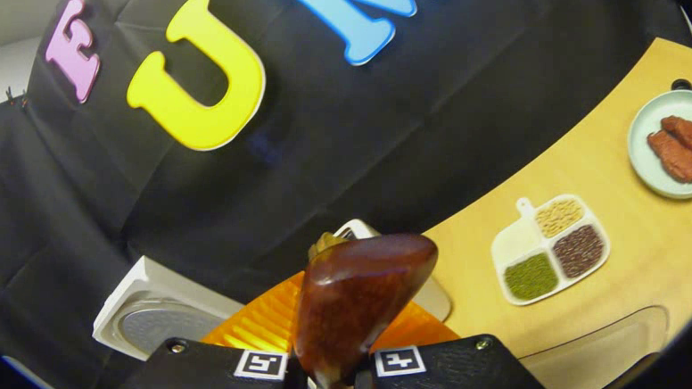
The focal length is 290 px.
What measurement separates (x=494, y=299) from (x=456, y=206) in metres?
0.302

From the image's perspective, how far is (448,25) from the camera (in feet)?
1.360

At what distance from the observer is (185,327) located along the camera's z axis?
0.906 feet

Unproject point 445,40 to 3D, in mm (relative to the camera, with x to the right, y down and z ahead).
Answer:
(189, -309, 432)

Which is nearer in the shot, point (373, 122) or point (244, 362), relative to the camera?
point (244, 362)

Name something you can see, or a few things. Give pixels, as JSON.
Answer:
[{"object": "round plate", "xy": [647, 170]}, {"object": "light wooden counter", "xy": [592, 184]}]

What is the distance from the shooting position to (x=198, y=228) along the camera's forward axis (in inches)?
27.55

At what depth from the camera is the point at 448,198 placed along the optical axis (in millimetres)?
610

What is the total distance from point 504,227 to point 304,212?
42.6 centimetres

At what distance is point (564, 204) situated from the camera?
1.115ft

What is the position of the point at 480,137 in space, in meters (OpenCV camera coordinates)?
(0.274, -0.120, 0.528)

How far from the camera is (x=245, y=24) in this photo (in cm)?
43.6

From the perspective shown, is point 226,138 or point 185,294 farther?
point 226,138

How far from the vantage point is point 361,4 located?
410 mm

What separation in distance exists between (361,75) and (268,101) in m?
0.190

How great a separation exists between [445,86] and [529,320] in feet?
1.530

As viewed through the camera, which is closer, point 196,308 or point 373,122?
point 196,308

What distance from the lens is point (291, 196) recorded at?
63.6cm
